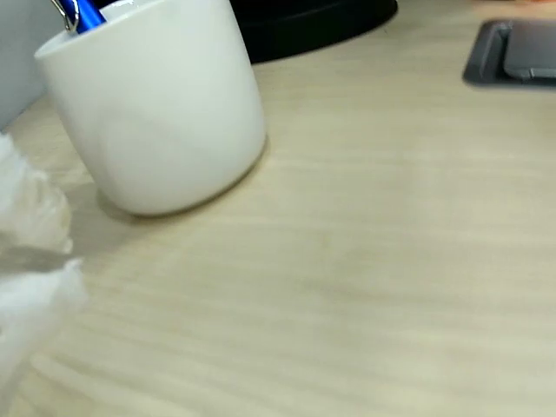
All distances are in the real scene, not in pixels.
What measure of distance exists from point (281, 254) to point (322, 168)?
0.026 metres

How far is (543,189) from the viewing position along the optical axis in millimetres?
85

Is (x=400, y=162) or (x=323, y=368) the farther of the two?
(x=400, y=162)

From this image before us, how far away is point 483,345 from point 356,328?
0.019 m

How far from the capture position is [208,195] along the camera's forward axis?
112mm

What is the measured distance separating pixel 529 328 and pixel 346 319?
0.091 ft

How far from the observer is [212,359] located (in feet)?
0.251

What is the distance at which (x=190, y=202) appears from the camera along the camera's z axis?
11.1 centimetres

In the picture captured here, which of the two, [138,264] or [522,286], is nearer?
[522,286]

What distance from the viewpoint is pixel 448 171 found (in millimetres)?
98

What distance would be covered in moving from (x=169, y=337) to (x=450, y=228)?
0.167ft

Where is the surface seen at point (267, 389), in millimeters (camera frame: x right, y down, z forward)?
(-5, 24, 69)

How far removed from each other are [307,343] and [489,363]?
0.027m

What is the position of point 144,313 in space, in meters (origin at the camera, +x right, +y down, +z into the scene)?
(-0.029, 0.017, 0.090)

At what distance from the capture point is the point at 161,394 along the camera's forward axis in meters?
0.073

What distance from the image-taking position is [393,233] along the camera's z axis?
0.289ft

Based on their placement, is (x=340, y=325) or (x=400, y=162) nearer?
(x=340, y=325)

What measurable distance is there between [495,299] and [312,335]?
1.09 inches

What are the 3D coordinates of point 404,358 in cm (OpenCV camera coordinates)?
(1.4, 1.9, 6.7)

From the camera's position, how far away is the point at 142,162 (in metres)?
0.102

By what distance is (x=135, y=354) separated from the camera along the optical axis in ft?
0.269
